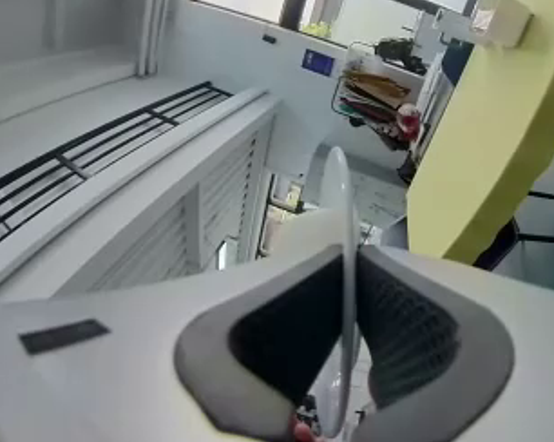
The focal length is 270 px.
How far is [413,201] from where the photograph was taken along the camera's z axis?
1.251 metres

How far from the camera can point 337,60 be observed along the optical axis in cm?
322.1

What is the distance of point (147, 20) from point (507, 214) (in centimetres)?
491.9

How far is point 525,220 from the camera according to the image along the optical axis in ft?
3.811

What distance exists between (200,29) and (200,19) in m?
0.175

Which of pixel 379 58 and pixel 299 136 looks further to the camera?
pixel 299 136

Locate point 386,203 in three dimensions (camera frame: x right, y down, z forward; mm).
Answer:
(1606, -194, 3929)

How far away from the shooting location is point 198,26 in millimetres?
3702

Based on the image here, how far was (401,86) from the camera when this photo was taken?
9.760ft

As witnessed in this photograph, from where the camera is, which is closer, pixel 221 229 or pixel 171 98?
pixel 171 98

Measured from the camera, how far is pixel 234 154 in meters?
4.044

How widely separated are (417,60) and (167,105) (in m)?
3.404

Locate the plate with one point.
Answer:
(330, 205)

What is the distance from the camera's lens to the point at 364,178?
3810mm

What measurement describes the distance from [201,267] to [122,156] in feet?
5.679

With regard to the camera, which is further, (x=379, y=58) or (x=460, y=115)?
(x=379, y=58)

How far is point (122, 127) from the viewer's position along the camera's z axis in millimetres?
3101

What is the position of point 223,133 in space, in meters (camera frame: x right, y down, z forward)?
(-0.621, -0.932, 3.004)
